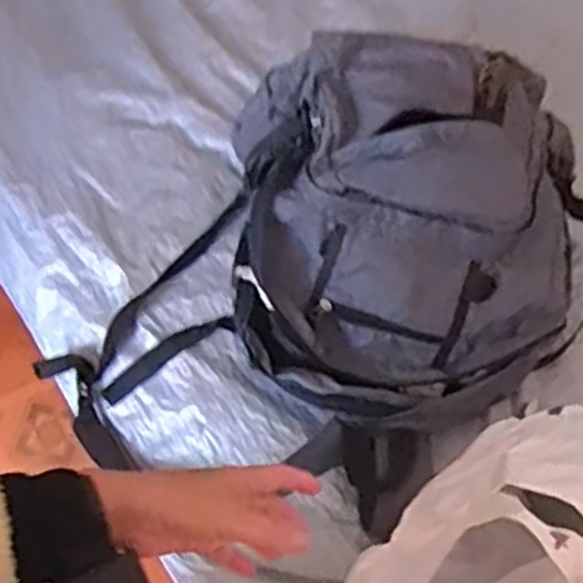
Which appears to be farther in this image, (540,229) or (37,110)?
(37,110)

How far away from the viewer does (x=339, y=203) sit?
77.5 cm

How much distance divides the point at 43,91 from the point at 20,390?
1.868ft

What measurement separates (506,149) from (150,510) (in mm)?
493

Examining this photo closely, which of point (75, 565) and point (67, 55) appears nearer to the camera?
point (75, 565)

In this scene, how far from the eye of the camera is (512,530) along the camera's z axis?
773mm

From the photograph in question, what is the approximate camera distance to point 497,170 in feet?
2.65

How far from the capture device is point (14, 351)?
1442 millimetres

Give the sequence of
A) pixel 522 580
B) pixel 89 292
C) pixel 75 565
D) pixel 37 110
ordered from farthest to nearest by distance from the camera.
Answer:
1. pixel 37 110
2. pixel 89 292
3. pixel 522 580
4. pixel 75 565

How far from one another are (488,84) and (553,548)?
1.534 ft

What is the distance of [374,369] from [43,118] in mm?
499

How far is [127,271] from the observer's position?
0.92 m

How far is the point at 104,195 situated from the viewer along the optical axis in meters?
0.97

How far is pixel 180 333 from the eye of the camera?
88.5 cm

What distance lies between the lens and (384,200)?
77.0 cm

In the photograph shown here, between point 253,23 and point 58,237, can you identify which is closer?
point 58,237

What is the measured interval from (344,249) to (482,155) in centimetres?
14.5

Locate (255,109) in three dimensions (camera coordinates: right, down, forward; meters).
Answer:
(-0.040, -0.187, 0.932)

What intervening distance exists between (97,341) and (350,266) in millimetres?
288

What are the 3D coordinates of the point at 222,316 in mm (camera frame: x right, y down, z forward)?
(-72, 26, 895)

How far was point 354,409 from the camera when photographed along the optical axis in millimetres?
802

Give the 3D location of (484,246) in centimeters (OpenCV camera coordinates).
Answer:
(16.8, -3.8, 79.9)

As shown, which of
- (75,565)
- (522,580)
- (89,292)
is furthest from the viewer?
(89,292)
